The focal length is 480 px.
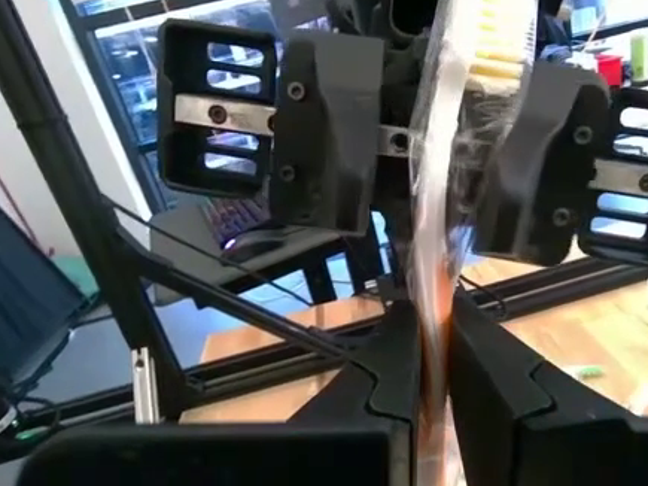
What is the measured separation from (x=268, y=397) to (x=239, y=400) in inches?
1.73

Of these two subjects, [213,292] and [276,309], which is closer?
[213,292]

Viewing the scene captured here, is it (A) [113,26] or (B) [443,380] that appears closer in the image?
(B) [443,380]

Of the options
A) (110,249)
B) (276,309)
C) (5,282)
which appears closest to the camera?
(110,249)

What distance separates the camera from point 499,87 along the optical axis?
9.4 centimetres

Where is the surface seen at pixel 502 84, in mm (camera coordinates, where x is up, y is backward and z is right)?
(33, -94, 37)

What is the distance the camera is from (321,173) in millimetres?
149

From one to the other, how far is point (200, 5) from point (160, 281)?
3088mm

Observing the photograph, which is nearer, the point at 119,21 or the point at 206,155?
the point at 206,155

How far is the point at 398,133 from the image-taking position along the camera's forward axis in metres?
0.15

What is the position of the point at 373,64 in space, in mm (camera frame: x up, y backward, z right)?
(51, -135, 14)

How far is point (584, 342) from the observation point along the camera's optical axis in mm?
558

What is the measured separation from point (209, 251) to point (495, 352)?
945 mm

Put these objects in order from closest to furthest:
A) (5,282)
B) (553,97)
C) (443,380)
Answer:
1. (443,380)
2. (553,97)
3. (5,282)

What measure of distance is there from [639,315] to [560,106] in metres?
0.58

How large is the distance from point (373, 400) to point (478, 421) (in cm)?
2.1

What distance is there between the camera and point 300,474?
0.04 meters

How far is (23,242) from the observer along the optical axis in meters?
3.07

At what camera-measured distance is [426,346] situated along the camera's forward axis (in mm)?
90

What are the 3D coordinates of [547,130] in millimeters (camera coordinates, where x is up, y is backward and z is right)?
(30, -119, 59)

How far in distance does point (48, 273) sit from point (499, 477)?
3534 mm

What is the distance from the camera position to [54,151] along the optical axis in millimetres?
538

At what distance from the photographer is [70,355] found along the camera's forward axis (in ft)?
9.42
